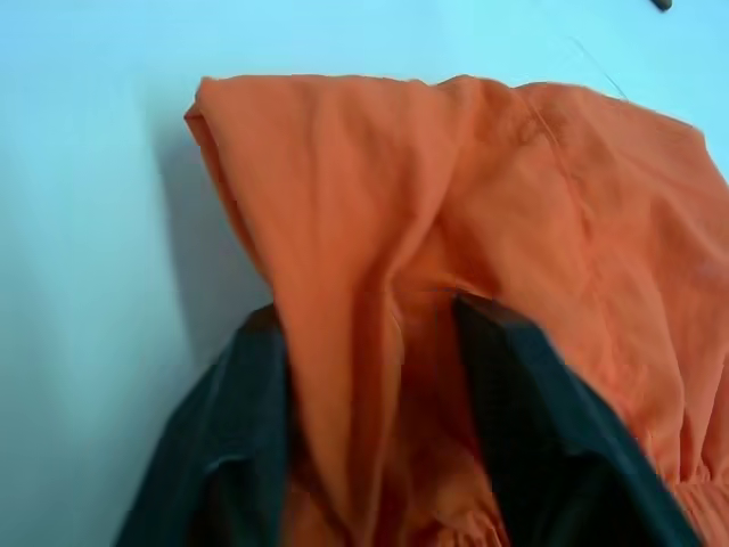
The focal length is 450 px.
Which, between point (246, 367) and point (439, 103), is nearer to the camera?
point (246, 367)

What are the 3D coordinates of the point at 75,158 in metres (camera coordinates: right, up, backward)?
(-0.068, 0.027, -0.108)

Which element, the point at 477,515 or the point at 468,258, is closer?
the point at 477,515

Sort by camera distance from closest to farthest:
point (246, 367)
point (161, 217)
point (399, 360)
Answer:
point (246, 367) < point (399, 360) < point (161, 217)

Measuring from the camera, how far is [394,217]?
0.099m

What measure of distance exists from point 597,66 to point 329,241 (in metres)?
0.273

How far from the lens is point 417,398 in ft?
0.294

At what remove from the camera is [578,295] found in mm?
109

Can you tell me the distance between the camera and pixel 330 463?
0.242 feet

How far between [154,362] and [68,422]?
0.72 inches

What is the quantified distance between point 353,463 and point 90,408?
0.053 meters

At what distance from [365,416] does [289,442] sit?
0.54 inches

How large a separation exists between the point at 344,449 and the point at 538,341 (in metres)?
0.037

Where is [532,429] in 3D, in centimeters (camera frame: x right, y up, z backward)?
(2.5, -2.3, -6.5)

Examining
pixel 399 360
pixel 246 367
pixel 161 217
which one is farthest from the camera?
pixel 161 217

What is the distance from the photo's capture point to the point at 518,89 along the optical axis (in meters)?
0.141

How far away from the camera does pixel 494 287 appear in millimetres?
103

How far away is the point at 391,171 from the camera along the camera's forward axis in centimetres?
10.1

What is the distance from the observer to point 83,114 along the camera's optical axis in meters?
0.113

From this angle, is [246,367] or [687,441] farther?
[687,441]

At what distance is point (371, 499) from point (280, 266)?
0.043 meters

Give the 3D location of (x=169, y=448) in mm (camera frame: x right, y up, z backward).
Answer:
(-26, -24, -61)

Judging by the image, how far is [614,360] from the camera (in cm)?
10.9
